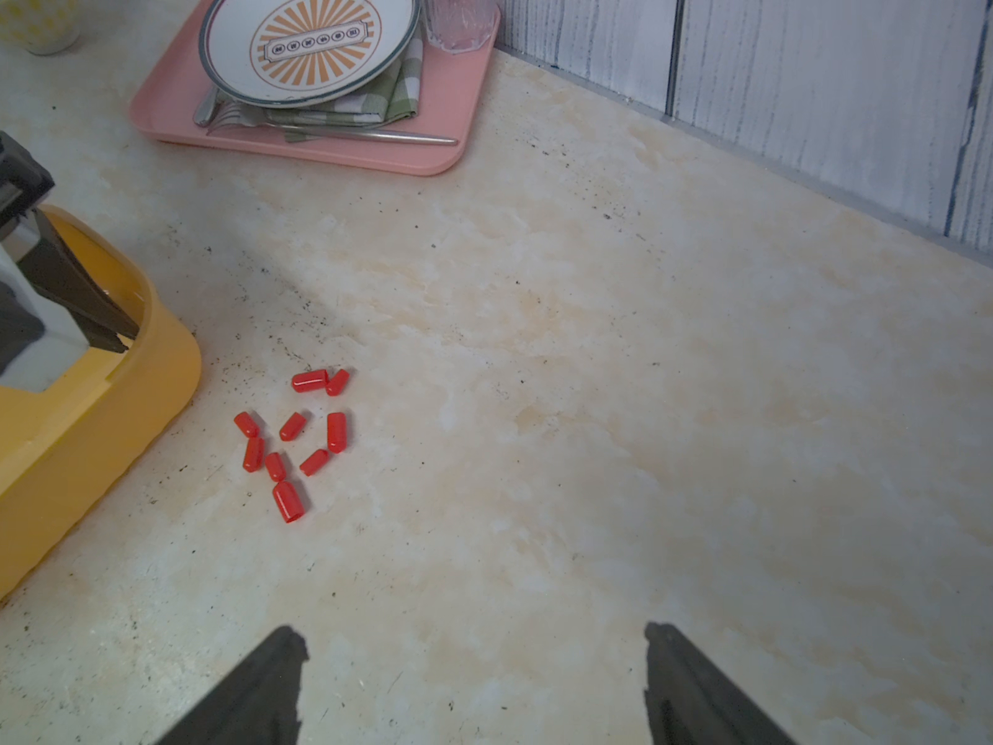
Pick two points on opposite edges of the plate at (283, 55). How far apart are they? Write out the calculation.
True size ~ 17.9 cm
Edge pixels: (200, 54), (400, 54)
Apparent size = 400 - 200 = 200 px
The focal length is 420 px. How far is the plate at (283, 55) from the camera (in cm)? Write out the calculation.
Distance from the camera = focal length * true size / apparent size = 420 * 17.9 / 200 = 37.6 cm
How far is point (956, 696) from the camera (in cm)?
21.4
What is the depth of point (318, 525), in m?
0.253
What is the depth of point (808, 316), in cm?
29.3
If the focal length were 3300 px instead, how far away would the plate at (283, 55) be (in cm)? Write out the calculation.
Distance from the camera = focal length * true size / apparent size = 3300 * 17.9 / 200 = 295.3 cm
